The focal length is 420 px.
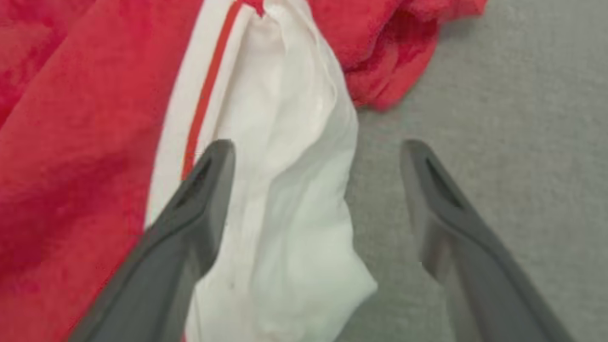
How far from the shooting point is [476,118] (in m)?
0.186

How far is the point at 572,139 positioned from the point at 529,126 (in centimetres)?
2.2

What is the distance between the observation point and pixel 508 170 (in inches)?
7.02

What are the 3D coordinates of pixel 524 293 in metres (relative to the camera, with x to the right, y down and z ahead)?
(0.035, 0.019, 0.066)

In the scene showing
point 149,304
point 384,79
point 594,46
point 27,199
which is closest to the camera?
point 149,304

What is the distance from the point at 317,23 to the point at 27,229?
12.3 centimetres

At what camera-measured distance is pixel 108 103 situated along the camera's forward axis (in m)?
0.140

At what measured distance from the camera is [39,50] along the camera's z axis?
15.7 centimetres

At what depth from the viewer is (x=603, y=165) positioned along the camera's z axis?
0.614 ft

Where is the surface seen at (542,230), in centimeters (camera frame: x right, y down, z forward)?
(9.8, 2.5, 17.1)

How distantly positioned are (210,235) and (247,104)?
0.068 meters

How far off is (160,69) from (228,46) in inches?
0.99

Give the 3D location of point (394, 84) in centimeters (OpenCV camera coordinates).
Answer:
(4.0, -3.9, 18.2)

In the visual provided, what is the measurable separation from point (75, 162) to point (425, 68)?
151 millimetres

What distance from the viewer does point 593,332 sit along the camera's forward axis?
157 millimetres

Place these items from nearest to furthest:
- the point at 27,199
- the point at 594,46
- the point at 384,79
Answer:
1. the point at 27,199
2. the point at 384,79
3. the point at 594,46

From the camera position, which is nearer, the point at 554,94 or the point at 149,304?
the point at 149,304

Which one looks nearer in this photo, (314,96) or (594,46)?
(314,96)

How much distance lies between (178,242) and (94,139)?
7.6 cm

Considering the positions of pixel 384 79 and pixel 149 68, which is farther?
pixel 384 79

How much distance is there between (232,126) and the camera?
0.144 meters

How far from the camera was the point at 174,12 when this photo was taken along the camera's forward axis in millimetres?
144

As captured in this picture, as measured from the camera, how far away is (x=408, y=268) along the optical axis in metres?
0.159
